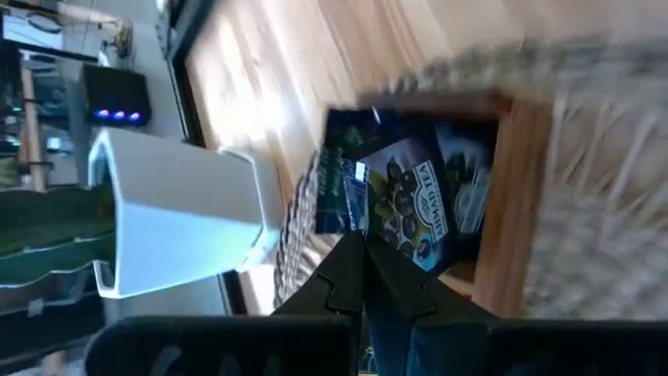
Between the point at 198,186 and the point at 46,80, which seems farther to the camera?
the point at 46,80

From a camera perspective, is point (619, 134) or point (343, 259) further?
point (619, 134)

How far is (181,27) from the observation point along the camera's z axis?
0.46 m

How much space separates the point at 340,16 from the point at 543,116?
175 mm

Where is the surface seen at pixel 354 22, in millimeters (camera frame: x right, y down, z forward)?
(14, -128, 257)

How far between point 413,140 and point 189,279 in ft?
0.78

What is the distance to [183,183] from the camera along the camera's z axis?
0.853 ft

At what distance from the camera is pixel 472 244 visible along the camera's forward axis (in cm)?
16.6

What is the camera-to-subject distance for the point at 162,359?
0.116ft

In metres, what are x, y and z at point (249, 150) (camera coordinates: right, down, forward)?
(-0.093, -0.042, 0.365)

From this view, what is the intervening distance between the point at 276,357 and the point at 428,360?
3.0cm

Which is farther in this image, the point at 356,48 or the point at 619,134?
the point at 356,48

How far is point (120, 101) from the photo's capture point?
310.0cm

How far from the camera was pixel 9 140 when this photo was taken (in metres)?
2.78

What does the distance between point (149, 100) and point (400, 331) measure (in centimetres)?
375.6

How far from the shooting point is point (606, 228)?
0.15m

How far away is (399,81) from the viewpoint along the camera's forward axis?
0.752 ft
